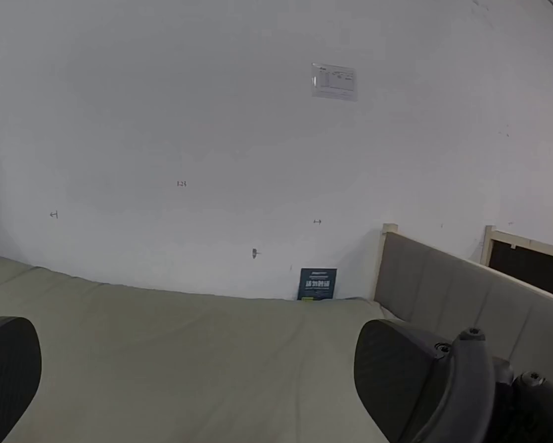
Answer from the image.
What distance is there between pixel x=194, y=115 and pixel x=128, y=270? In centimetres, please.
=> Approximately 77.4 cm.
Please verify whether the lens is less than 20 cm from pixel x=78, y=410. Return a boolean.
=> False
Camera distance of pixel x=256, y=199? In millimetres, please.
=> It's roughly 1208 mm from the lens.
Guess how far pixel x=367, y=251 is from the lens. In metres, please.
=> Depth: 1.338 m.
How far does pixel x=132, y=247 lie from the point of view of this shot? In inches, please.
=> Looks like 45.2 in.
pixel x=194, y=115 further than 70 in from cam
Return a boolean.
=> False
